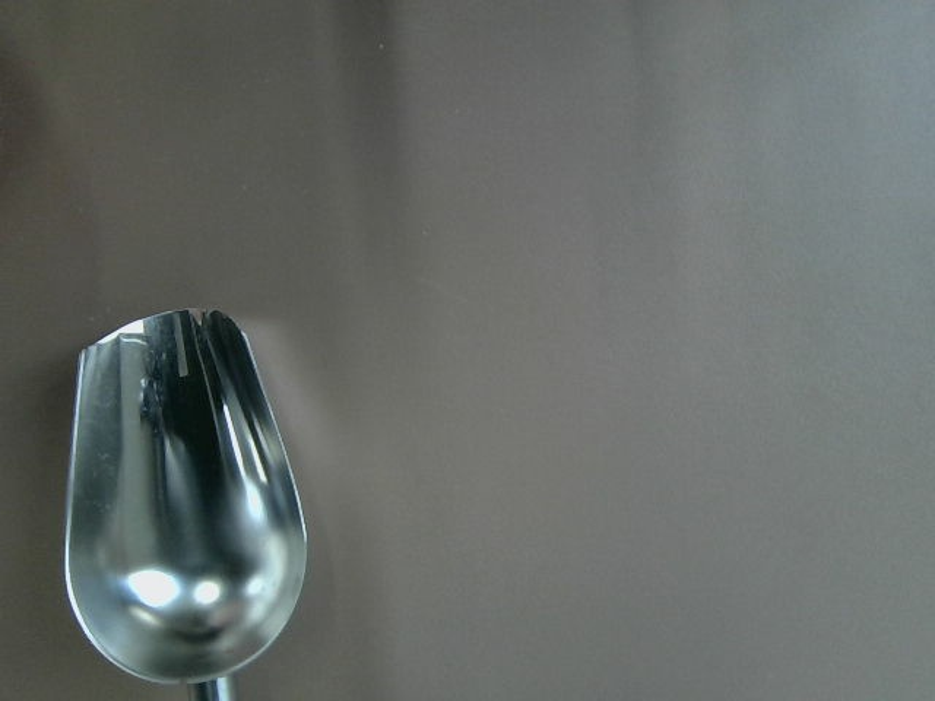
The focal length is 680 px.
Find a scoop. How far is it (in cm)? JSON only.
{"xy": [181, 513], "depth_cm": 27.7}
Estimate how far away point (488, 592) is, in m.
0.31
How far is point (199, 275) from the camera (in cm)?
29.2
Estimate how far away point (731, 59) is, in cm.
28.5
